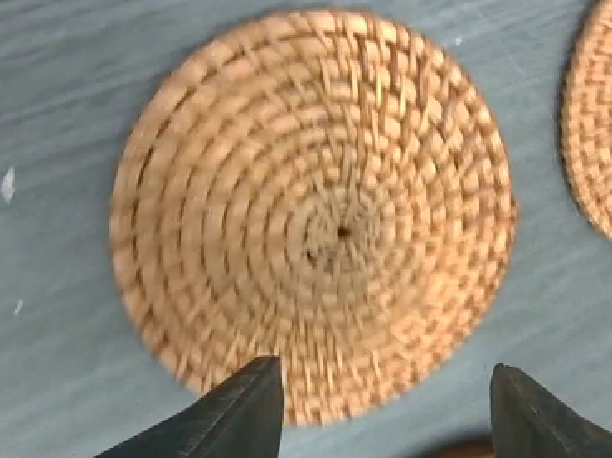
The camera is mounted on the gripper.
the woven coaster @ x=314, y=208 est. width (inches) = 4.1
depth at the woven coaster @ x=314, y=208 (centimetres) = 16.2
